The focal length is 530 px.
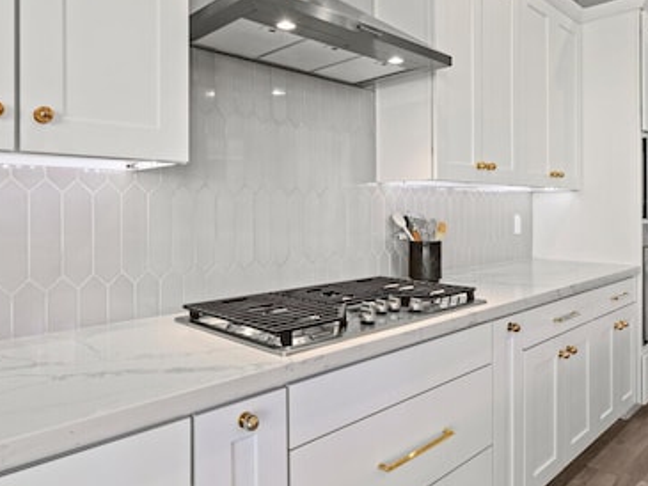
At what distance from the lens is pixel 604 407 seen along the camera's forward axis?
253 cm

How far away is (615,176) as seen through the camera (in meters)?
2.94

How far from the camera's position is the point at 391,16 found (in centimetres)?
214

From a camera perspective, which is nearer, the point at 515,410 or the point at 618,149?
the point at 515,410

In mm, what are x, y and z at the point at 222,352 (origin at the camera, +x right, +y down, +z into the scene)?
(-226, 243, 1218)

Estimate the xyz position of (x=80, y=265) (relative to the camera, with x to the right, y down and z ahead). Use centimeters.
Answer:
(-64, 6, 143)

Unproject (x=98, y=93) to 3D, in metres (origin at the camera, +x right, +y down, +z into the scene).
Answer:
(-0.49, -0.33, 1.16)

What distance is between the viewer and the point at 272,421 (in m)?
1.12

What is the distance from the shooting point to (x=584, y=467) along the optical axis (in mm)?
2505

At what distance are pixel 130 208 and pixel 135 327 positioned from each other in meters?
0.33

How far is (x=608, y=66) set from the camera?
9.58ft

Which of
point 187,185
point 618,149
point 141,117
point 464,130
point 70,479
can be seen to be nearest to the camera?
point 70,479

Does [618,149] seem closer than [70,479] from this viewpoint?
No

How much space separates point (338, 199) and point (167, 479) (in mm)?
1317

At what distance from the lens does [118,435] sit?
903mm

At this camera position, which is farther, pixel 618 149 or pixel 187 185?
pixel 618 149

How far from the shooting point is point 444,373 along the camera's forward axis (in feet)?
5.09

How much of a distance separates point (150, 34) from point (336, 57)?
696mm

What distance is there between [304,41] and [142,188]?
0.64 meters

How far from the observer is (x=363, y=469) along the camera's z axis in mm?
1335

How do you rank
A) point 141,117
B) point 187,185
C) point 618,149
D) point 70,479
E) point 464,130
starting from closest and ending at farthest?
point 70,479
point 141,117
point 187,185
point 464,130
point 618,149

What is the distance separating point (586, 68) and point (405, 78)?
1.58 metres

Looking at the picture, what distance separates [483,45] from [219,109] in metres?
1.24
